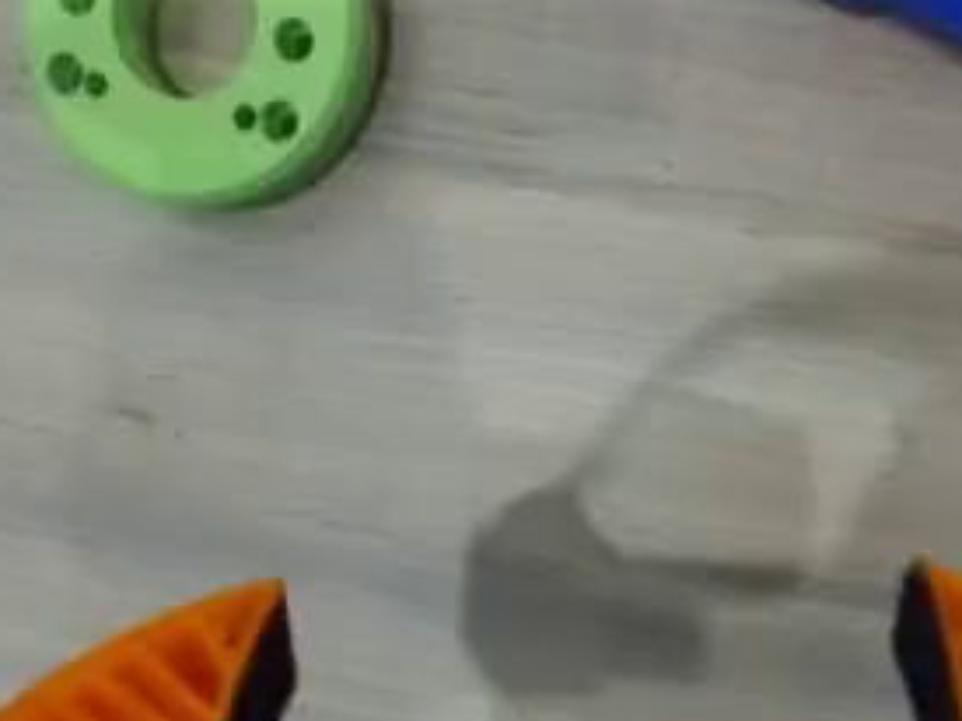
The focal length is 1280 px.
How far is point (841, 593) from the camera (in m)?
0.326
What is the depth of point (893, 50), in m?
0.305
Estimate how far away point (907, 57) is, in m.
0.305
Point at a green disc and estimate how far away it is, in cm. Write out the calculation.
Pixel: (232, 145)
Edges: (29, 70), (379, 70)
Size in the image = 379 − 29 = 350 px
Real size ≈ 8.8 cm
Distance from the camera = focal length × real size / size in the image = 1280 × 8.8 / 350 = 32.2 cm
